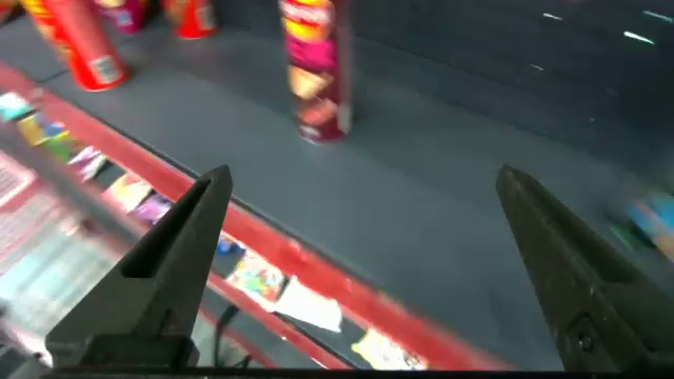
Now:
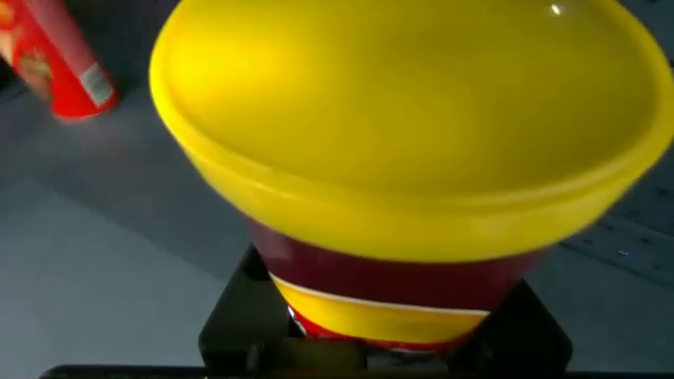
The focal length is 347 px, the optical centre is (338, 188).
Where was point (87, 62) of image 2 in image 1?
[205, 2]
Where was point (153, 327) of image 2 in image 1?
[235, 125]
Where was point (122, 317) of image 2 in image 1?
[220, 120]
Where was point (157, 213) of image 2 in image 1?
[237, 83]
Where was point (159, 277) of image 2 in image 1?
[238, 107]
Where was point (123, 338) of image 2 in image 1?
[221, 127]
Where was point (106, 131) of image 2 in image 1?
[208, 47]
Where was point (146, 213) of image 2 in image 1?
[231, 83]
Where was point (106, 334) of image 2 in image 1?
[212, 125]
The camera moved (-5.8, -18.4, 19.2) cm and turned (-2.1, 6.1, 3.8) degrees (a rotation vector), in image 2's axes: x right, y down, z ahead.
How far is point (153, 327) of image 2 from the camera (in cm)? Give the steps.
Same point in image 1: (235, 125)
Lens distortion: small
With the camera's turn undone = (235, 125) rotated by (2.1, -6.1, -3.8) degrees = (188, 118)
Disparity in y = 118 - 327 = -209 px
Pixels from centre = 118 - 188 = -70 px
Depth = (focal length × move down - pixels from centre × move ahead) / disparity = (347 × (-18.4) - (-70) × 19.2) / (-209) = (-6384.8 - (-1344)) / (-209) = -5040.8 / (-209) = 24.1 cm
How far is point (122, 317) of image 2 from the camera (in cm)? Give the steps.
Same point in image 1: (220, 120)
Lens distortion: small
With the camera's turn undone = (220, 120) rotated by (2.1, -6.1, -3.8) degrees = (171, 113)
Disparity in y = 113 - 317 = -204 px
Pixels from centre = 113 - 188 = -75 px
Depth = (focal length × move down - pixels from centre × move ahead) / disparity = (347 × (-18.4) - (-75) × 19.2) / (-204) = (-6384.8 - (-1440)) / (-204) = -4944.8 / (-204) = 24.2 cm
